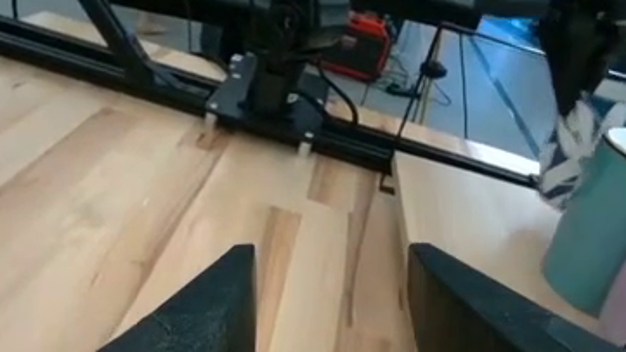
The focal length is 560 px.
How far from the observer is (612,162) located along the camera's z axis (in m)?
0.388

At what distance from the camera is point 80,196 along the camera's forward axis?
1.441 ft

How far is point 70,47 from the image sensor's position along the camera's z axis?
646 mm

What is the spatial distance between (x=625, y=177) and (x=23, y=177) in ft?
1.454

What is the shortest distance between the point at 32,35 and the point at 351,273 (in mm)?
477

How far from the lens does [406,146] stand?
0.670 metres

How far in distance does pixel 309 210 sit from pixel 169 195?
0.421ft

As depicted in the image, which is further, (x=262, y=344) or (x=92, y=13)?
(x=92, y=13)

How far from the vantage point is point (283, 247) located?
461mm

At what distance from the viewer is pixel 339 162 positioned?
623 millimetres

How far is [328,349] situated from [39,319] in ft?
0.602

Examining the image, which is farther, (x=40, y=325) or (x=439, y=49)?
(x=439, y=49)

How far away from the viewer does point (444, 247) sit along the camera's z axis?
446 mm

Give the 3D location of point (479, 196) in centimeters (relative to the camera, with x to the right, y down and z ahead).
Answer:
(15.7, 2.0, 54.2)

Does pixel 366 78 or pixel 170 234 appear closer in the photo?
pixel 170 234

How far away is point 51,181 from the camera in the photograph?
1.461 ft

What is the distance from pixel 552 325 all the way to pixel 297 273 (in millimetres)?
371

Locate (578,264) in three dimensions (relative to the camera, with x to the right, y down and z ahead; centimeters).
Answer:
(19.2, 6.4, 41.6)

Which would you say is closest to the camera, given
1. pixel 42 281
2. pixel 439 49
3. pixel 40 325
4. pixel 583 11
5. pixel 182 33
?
pixel 40 325

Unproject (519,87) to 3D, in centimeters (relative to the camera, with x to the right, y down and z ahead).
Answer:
(146.9, -63.4, 407.0)

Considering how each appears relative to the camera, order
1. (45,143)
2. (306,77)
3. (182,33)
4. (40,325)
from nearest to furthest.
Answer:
(40,325)
(45,143)
(306,77)
(182,33)

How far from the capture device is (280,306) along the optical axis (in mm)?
399
